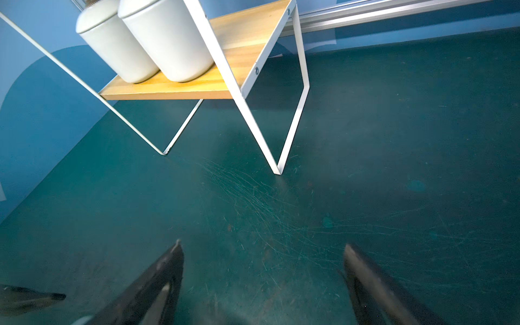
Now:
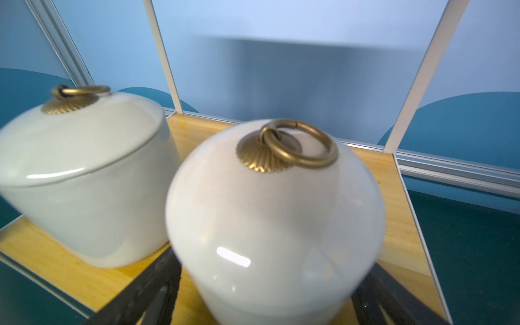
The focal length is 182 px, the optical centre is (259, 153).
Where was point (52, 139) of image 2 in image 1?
[87, 20]
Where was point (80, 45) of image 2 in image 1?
hidden
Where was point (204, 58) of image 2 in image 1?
out of view
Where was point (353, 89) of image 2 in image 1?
out of view
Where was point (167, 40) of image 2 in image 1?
out of view
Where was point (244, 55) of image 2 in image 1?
out of view
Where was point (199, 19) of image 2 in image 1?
out of view
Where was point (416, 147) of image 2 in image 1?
out of view
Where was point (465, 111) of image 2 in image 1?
out of view
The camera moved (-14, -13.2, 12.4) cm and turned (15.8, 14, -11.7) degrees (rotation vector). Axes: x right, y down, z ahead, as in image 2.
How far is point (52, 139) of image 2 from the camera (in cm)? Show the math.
Match in image 1: (87, 20)
Lens distortion: small, but non-square pixels can throw off triangulation
Estimated depth ≈ 8.4 cm
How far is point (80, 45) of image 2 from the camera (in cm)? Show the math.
Match in image 1: hidden, so can't triangulate
Estimated depth ≈ 48.6 cm
